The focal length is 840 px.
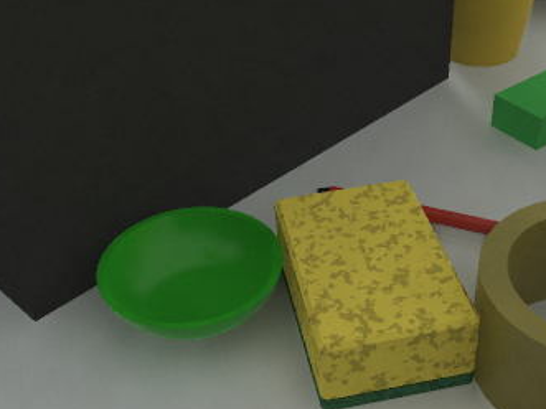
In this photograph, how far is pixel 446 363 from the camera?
0.322 meters

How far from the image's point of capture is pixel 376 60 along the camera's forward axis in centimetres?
47.8

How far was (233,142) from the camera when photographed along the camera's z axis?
42.4cm

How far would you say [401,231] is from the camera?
0.357m

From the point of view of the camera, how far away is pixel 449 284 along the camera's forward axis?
0.328 m

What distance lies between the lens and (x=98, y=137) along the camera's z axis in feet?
1.197

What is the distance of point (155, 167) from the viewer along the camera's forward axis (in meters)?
0.394

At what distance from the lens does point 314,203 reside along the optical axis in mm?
377
